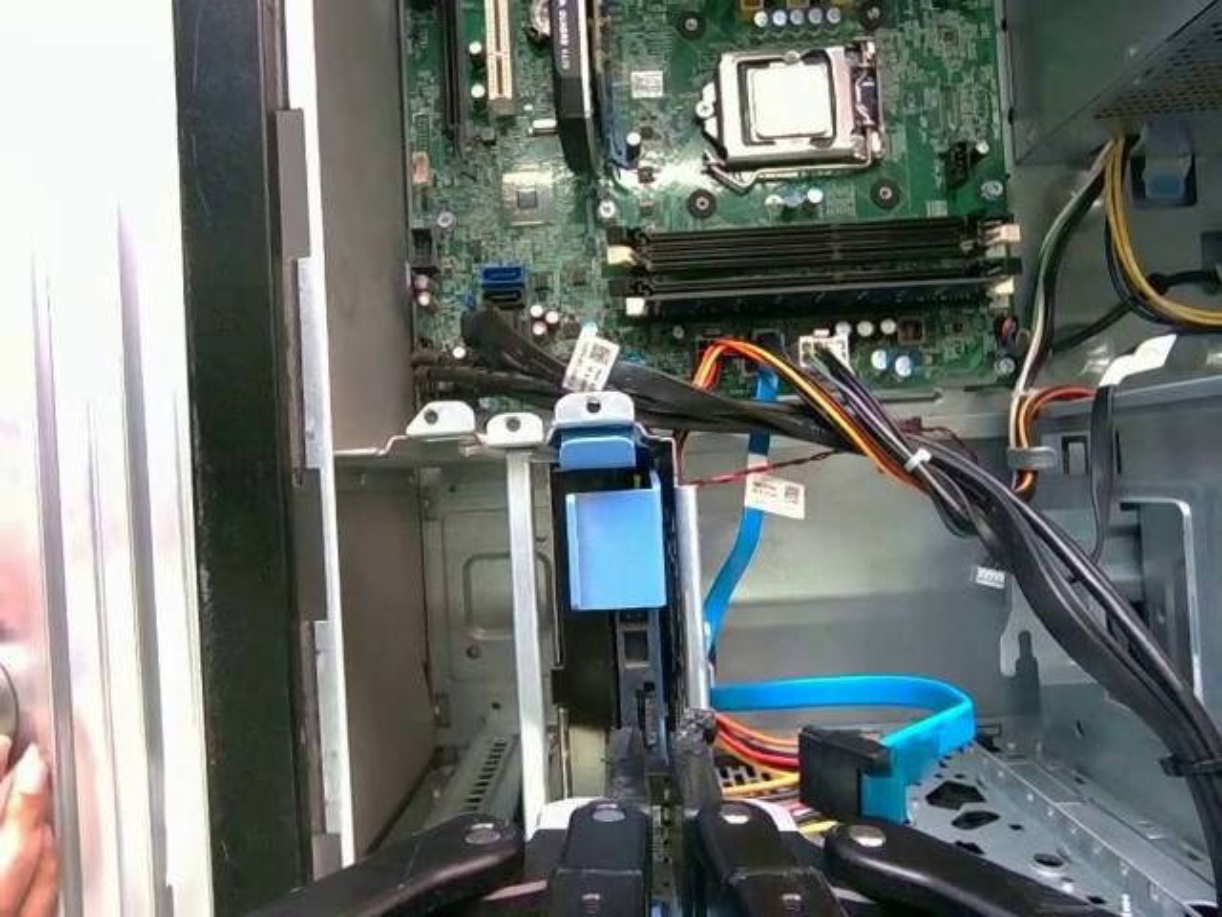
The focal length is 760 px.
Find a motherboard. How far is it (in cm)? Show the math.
Pixel: (669, 176)
Edge pixels: (409, 195), (1007, 195)
Apparent span = 1007 - 409 = 598 px
Real span ≈ 24.4 cm
Depth = focal length × real span / apparent span = 760 × 24.4 / 598 = 31.0 cm
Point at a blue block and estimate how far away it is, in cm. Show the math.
Pixel: (617, 553)
Edge pixels: (613, 492), (619, 608)
Apparent span = √((619 - 613)² + (608 - 492)²) = 116 px
Real span ≈ 2.6 cm
Depth = focal length × real span / apparent span = 760 × 2.6 / 116 = 17.0 cm
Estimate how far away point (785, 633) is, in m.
0.32
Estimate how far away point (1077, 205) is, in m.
0.30
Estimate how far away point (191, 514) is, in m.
0.15
